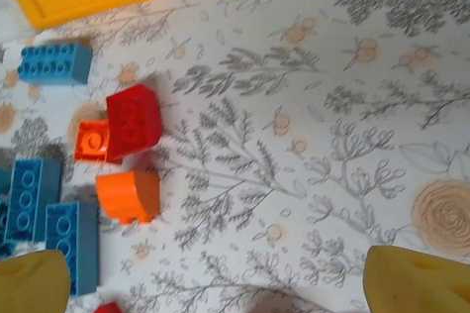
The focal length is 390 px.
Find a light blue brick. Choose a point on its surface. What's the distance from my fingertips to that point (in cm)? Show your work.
Where the fingertips would meet: pixel (216, 265), depth ≈ 9.3 cm
Light blue brick: pixel (36, 180), depth ≈ 30.0 cm
Forward = object depth - fingertip depth = 30.0 - 9.3 = 20.7 cm
Right of the fingertips ≈ -13.8 cm
Down from the fingertips ≈ 1.3 cm
Straight-line distance = √(forward² + right² + down²) = √(20.7² + (-13.8)² + 1.3²) = 24.9 cm
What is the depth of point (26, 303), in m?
0.074
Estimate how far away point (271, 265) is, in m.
0.232
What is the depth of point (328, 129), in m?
0.238
